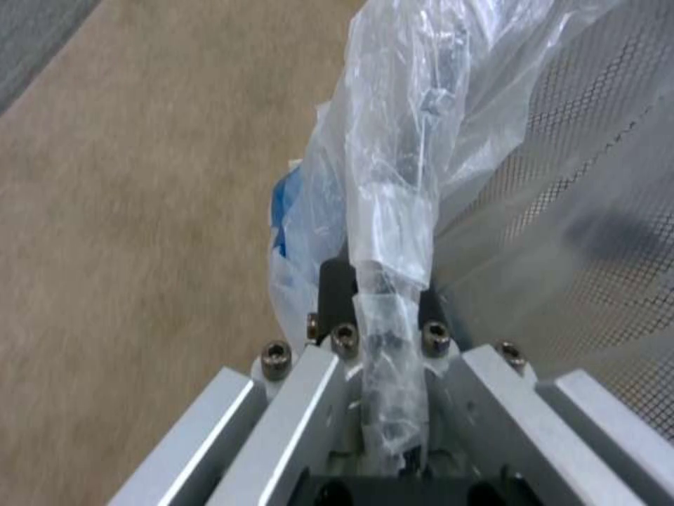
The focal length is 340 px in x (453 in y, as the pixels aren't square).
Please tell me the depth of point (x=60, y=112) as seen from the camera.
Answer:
Its depth is about 0.468m.
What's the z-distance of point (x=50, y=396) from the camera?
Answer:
It's 0.350m away.
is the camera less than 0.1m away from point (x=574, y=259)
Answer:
No
